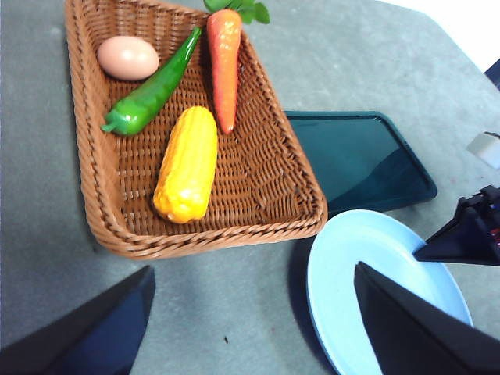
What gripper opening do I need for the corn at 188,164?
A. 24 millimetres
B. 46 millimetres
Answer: B
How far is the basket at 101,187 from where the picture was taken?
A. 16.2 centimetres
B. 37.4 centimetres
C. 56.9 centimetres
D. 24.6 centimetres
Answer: D
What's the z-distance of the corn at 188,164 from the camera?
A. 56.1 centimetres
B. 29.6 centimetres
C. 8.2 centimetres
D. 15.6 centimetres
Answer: B
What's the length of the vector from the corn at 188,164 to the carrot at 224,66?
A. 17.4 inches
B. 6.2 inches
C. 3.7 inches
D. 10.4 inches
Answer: B
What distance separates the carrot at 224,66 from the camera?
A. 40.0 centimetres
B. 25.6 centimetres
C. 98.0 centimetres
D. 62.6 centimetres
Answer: A
